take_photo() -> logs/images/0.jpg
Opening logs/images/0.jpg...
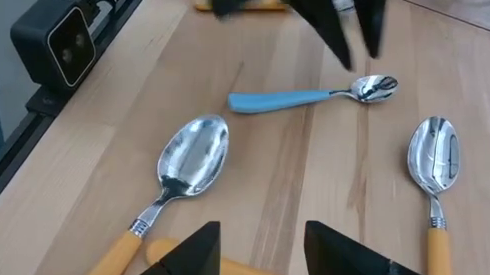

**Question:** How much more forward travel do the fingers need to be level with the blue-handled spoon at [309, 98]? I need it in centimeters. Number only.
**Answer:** 17.6

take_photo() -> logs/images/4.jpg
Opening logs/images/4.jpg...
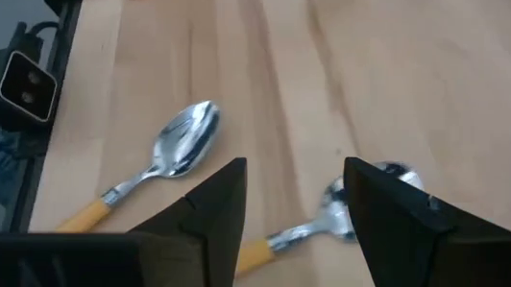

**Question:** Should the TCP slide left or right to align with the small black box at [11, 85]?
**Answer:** left

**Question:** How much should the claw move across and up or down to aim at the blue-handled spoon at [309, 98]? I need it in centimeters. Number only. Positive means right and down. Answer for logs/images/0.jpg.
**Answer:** (+5.2, -2.2)

